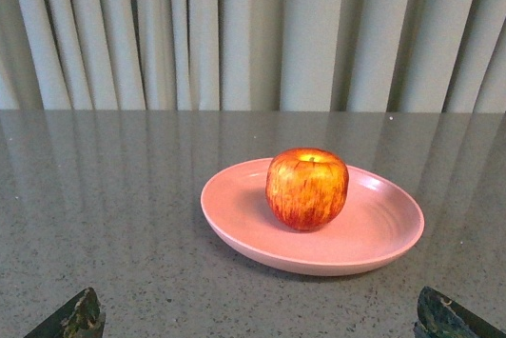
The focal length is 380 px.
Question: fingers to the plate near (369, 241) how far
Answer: The plate sits 0.257 metres from the gripper's fingertips.

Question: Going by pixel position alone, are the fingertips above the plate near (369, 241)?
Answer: No.

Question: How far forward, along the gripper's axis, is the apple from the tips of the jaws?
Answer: Moving straight along its axis, the tool tip reaches the level of the apple after 0.195 metres.

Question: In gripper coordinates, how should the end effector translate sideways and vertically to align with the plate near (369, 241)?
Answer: Aligning the claw with the plate near (369, 241) in gripper coordinates takes 0.123 metres right and 0.116 metres down.

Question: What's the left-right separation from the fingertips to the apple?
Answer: Compared with the fingertips, the apple sits off to the side by 0.062 metres right.

